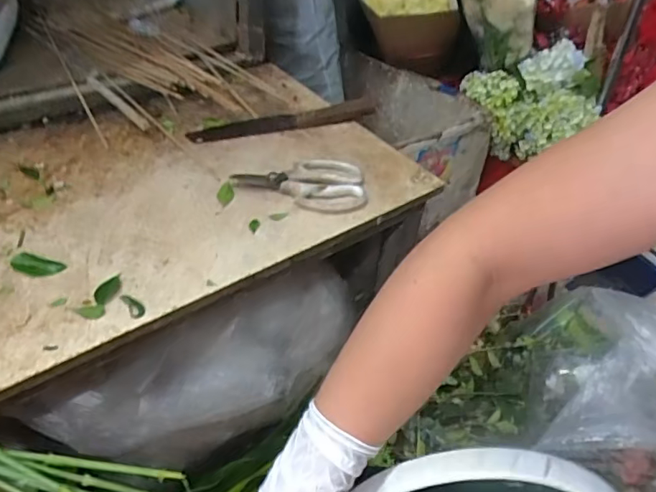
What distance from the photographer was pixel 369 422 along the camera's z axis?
33.5cm

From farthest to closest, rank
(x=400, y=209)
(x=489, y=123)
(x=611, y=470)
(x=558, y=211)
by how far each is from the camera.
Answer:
(x=489, y=123) → (x=611, y=470) → (x=400, y=209) → (x=558, y=211)

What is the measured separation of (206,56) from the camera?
2.928 ft

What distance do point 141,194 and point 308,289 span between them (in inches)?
10.48

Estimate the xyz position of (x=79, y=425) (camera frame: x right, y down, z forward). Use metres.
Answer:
(-0.261, 0.189, 0.542)

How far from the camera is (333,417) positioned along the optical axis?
1.121 ft

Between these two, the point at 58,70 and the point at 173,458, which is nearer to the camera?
the point at 173,458

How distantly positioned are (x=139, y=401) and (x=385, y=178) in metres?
0.40

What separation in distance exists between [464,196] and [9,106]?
2.685 feet

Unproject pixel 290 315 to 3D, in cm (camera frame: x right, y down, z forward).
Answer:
(-5.4, 9.9, 73.7)

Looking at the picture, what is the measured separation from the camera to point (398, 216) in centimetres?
64.8

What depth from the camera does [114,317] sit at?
1.571ft

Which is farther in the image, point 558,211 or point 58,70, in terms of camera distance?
point 58,70

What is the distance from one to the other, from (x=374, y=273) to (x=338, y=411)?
1.533 feet

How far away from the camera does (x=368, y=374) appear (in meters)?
0.33

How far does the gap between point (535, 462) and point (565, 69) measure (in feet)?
2.73

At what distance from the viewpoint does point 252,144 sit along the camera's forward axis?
2.396 ft

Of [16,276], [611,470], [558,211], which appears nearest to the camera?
[558,211]

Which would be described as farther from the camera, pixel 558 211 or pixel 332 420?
pixel 332 420

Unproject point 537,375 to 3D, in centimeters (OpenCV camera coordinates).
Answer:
(39.0, 24.2, 96.4)

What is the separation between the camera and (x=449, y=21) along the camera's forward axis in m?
1.03

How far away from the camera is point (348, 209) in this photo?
0.61m

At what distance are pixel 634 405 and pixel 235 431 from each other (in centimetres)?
62.2
